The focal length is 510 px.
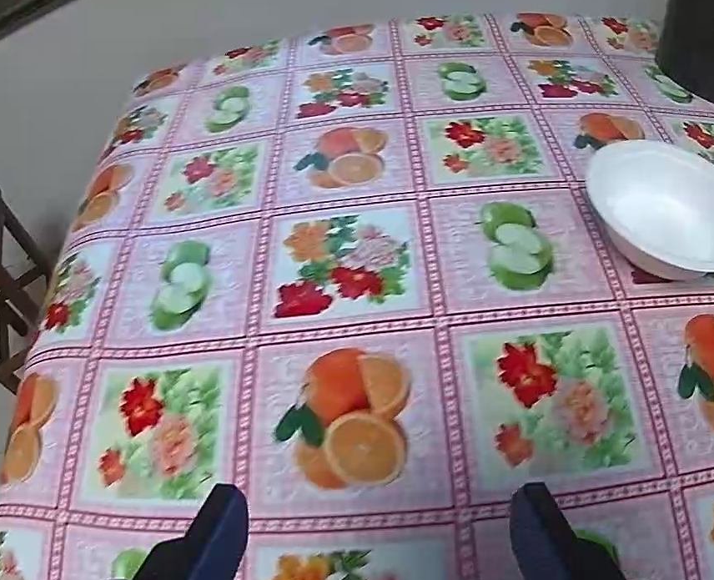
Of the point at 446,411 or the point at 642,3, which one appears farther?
the point at 642,3

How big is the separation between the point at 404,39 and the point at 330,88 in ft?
0.410

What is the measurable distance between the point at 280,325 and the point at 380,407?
3.49 inches

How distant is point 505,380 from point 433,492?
0.077 metres

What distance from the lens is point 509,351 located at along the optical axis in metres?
0.292

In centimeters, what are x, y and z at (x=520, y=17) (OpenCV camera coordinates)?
(19.9, -34.8, 55.9)

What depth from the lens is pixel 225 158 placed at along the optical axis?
0.458 meters

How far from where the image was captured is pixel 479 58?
0.516 meters

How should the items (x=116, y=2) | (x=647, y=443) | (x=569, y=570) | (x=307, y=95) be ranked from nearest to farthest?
(x=569, y=570)
(x=647, y=443)
(x=307, y=95)
(x=116, y=2)

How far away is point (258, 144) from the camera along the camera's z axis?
0.462m

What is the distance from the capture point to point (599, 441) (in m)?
0.248

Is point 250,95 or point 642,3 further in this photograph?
point 642,3

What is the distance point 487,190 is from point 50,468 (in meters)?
0.368

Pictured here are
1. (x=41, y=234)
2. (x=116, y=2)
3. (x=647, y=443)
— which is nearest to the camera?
(x=647, y=443)

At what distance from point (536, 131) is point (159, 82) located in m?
0.456

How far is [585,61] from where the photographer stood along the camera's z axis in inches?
19.71

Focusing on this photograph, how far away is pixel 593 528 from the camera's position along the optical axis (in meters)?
0.220

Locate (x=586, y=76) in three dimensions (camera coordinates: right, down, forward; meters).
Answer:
(0.240, -0.236, 0.478)

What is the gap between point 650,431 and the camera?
0.246 m

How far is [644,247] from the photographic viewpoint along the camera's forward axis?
272mm

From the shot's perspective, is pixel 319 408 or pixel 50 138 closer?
pixel 319 408

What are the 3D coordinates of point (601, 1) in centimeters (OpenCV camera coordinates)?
(62.5, -78.8, 109.2)

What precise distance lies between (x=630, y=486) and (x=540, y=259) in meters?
0.160
